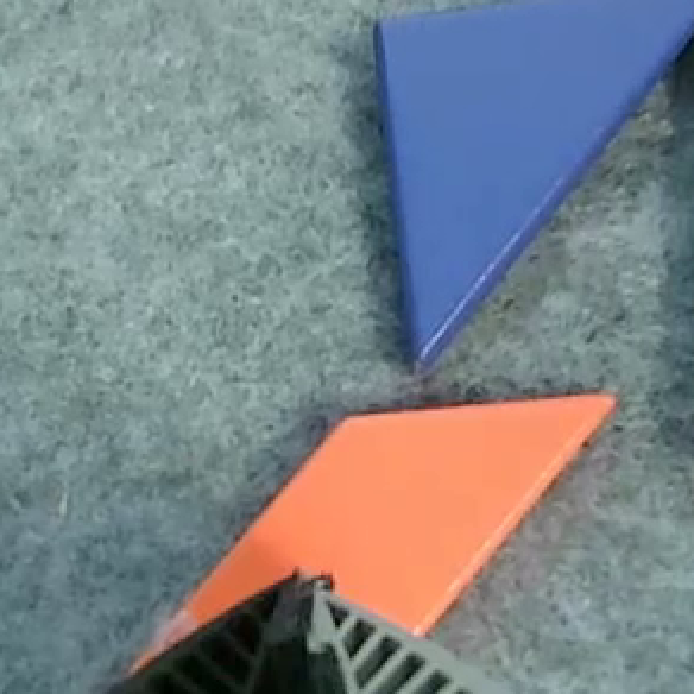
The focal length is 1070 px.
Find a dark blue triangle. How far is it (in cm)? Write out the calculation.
Position in the image: (507, 96)
Endpoints: (381, 21), (578, 179)
Size in the image = √((578 − 381)² + (179 − 21)²) = 253 px
Real size ≈ 3.4 cm
Depth = focal length × real size / size in the image = 1070 × 3.4 / 253 = 14.4 cm
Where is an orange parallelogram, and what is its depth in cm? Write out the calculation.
Position in the image: (402, 505)
Endpoints: (321, 445), (474, 574)
Size in the image = √((474 − 321)² + (574 − 445)²) = 200 px
Real size ≈ 2.5 cm
Depth = focal length × real size / size in the image = 1070 × 2.5 / 200 = 13.4 cm
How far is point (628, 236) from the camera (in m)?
0.143
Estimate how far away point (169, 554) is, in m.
0.143
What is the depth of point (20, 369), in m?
0.149
